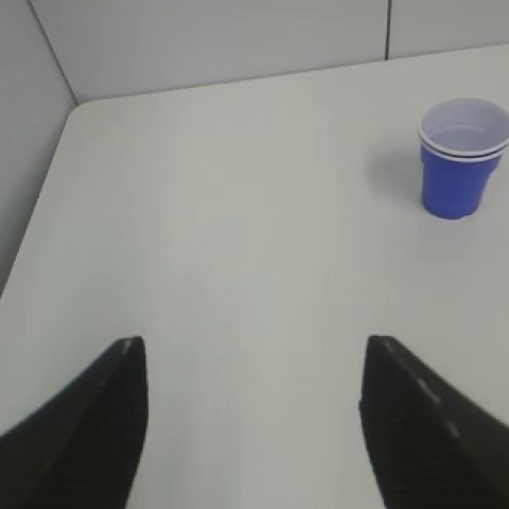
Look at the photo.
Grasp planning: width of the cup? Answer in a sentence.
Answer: The estimated width of the cup is 6.6 cm.
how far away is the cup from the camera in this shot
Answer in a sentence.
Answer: The z-distance from the camera to the cup is 43.1 cm.
